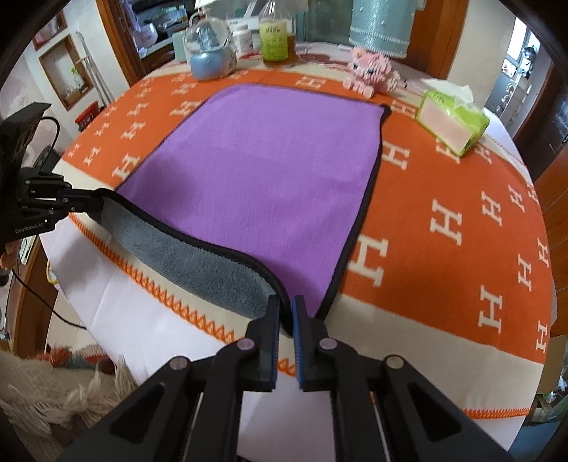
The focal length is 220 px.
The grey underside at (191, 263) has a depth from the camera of 15.5 centimeters.
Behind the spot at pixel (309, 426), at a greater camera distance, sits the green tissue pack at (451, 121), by 8.1 centimeters.
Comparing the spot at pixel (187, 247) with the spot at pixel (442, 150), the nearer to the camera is the spot at pixel (187, 247).
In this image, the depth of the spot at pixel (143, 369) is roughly 14.6 centimeters.
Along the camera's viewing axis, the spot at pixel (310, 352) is 7.5 centimeters out.
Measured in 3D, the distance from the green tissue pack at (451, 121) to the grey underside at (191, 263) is 37.4 centimeters.
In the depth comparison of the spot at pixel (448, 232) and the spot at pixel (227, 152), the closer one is the spot at pixel (448, 232).
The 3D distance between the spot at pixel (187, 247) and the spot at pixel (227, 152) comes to 13.5 centimeters.
